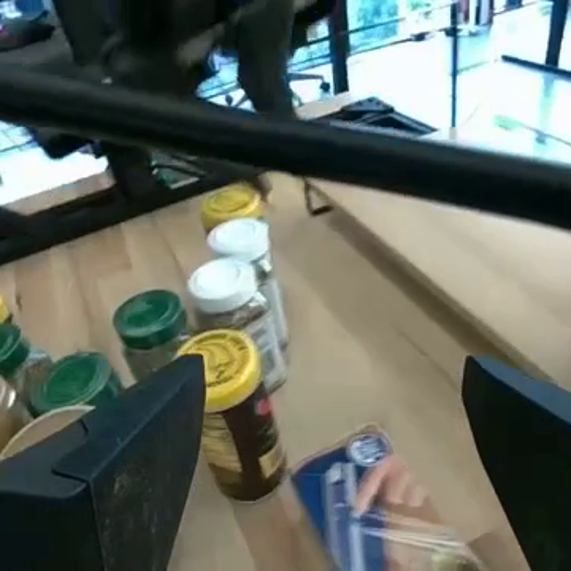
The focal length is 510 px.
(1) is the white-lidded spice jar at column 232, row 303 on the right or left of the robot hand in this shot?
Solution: Left.
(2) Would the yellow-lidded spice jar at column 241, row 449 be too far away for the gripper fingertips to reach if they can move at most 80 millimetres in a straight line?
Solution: Yes.
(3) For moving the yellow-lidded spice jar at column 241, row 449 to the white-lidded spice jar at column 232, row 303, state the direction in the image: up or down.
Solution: Up.
